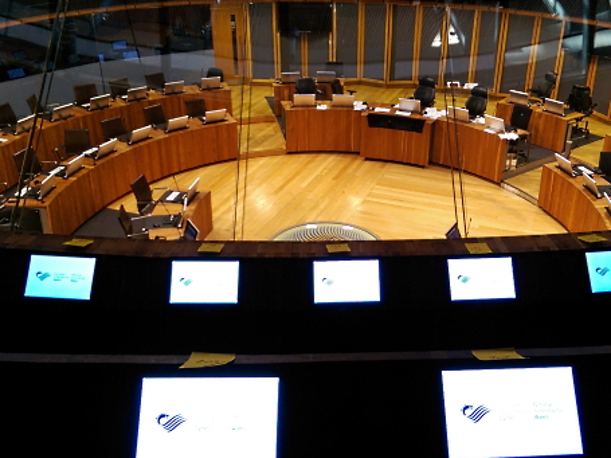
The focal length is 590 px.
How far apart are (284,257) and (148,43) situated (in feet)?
38.0

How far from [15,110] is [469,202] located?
8184 mm

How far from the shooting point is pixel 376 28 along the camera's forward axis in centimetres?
1408

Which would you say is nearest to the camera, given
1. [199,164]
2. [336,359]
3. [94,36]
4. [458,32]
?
[336,359]

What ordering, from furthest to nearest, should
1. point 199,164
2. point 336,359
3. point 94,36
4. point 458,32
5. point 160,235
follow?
point 458,32 > point 94,36 > point 199,164 > point 160,235 > point 336,359

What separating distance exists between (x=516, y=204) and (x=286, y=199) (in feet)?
10.5

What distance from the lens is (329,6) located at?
13.7 metres

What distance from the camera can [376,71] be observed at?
14484mm

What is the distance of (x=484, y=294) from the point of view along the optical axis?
2.56 meters

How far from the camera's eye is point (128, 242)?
9.25 feet

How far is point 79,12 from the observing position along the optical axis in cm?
1116

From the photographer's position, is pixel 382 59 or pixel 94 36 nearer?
pixel 94 36

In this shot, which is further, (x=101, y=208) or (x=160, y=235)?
(x=101, y=208)

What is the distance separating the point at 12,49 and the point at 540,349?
427 inches

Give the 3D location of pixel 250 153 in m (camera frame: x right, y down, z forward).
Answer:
(-0.93, -1.28, 10.04)

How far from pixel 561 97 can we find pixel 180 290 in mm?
11886

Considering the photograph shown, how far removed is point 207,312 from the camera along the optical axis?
100 inches

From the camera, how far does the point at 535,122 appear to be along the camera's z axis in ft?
32.6

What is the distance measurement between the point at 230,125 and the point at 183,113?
5.12 feet

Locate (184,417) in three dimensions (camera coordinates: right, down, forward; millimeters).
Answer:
(-399, 623, 1983)

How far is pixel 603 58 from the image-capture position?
11.3 m

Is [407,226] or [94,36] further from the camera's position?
[94,36]

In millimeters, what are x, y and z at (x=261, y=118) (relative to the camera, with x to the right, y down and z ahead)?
(-869, -2172, 11594)
